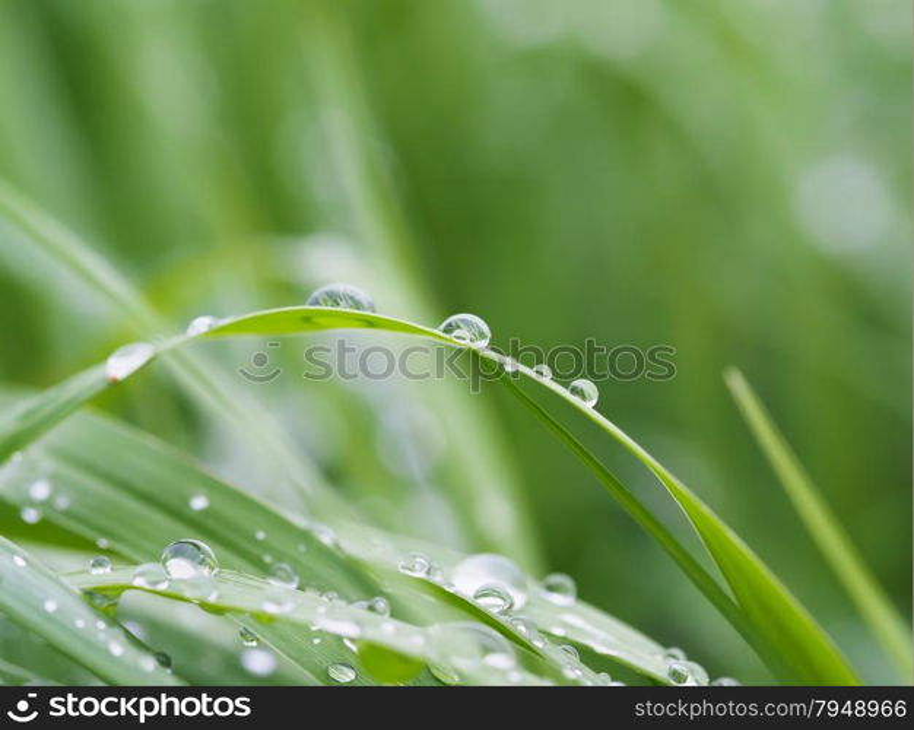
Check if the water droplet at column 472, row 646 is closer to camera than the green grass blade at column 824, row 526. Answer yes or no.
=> Yes.
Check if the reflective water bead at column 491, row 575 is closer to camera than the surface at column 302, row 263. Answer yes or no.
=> Yes.
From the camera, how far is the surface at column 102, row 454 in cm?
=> 11.7
